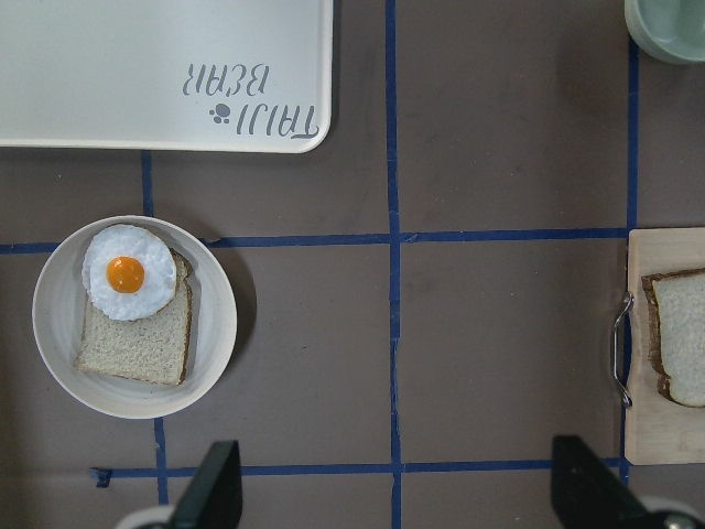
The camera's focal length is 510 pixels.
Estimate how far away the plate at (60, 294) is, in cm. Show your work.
True size ≈ 19.6 cm
Edges: (32, 317), (236, 317)
Size in pixels = 236 - 32 = 204 px
Depth = focal length * true size / size in pixels = 510 * 19.6 / 204 = 49.0 cm
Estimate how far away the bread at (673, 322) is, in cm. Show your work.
True size ≈ 12.4 cm
Edges: (673, 272), (673, 400)
Size in pixels = 400 - 272 = 128 px
Depth = focal length * true size / size in pixels = 510 * 12.4 / 128 = 49.4 cm
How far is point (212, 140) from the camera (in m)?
0.501
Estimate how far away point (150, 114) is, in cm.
49.9
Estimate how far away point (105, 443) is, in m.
0.531
